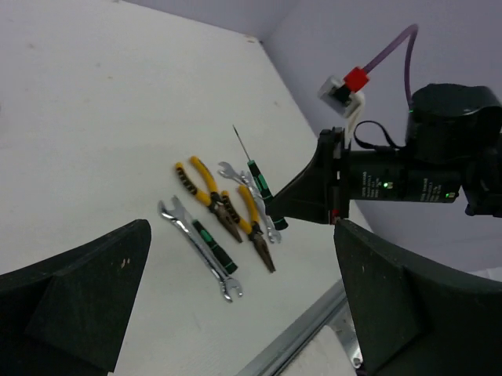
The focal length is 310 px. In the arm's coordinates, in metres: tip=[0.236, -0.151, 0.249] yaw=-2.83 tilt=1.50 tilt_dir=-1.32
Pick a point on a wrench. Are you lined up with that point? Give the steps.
Wrench: at (175, 215)
Spot straight below the gripper: (94, 318)
Error right in the picture ≈ 0.072 m
Error up in the picture ≈ 0.151 m
Picture right, in the arm's axes = (cos(yaw), sin(yaw)) = (cos(-2.83), sin(-2.83)) = (-0.952, -0.307)
Picture up, in the arm's axes = (-sin(yaw), cos(yaw)) = (0.307, -0.952)
Move = error right * picture right + error up * picture up = 0.072 * (-0.952, -0.307) + 0.151 * (0.307, -0.952) = (-0.022, -0.166) m
Goal = tip + move = (0.236, -0.151) + (-0.022, -0.166) = (0.214, -0.317) m
Distance to move = sqrt((-0.022)^2 + (-0.166)^2) = 0.167 m
Lined up (within 0.02 m)? 0.167 >= 0.02, so no
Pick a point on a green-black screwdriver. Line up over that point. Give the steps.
Green-black screwdriver: at (279, 222)
Spot straight below the gripper: (94, 318)
Error right in the picture ≈ 0.173 m
Error up in the picture ≈ 0.126 m
Picture right, in the arm's axes = (cos(yaw), sin(yaw)) = (cos(-2.83), sin(-2.83)) = (-0.952, -0.307)
Picture up, in the arm's axes = (-sin(yaw), cos(yaw)) = (0.307, -0.952)
Move = error right * picture right + error up * picture up = 0.173 * (-0.952, -0.307) + 0.126 * (0.307, -0.952) = (-0.126, -0.173) m
Goal = tip + move = (0.236, -0.151) + (-0.126, -0.173) = (0.110, -0.324) m
Distance to move = sqrt((-0.126)^2 + (-0.173)^2) = 0.214 m
Lined up before moving (within 0.02 m)? 0.214 >= 0.02, so no
